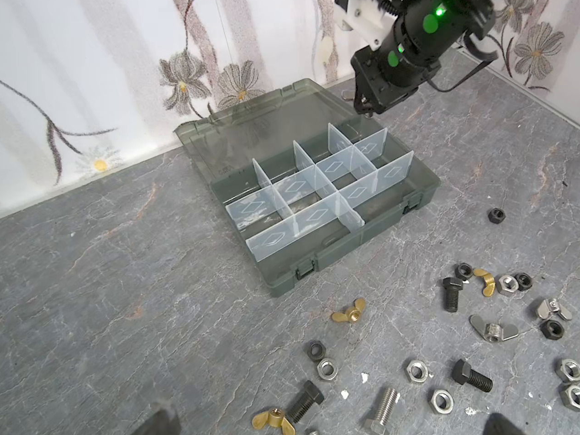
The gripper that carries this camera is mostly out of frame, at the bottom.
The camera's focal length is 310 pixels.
[request] How far forward of the tool tip is the black screw at [306, 402], along the tool axis? Roughly is fine.
[reply] 17 centimeters
[request] Give the horizontal offset in the image from the fingertips to the black screw at [306, 402]. Roughly is fine.
[reply] left: 2 centimeters
